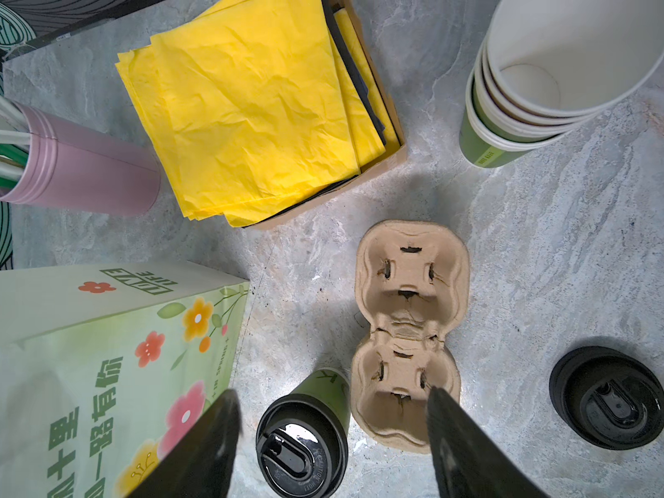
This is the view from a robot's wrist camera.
1. Between the surface at (451, 24) and the loose black lid @ (607, 399), which is at greater depth?
the surface at (451, 24)
2. Range to the table cup @ (301, 444)?
9.7 inches
3. Depth reading at the carrier @ (405, 336)?
10.9 inches
4. Do you think the surface at (137, 189) or the surface at (392, 194) is closer to the camera?
the surface at (392, 194)
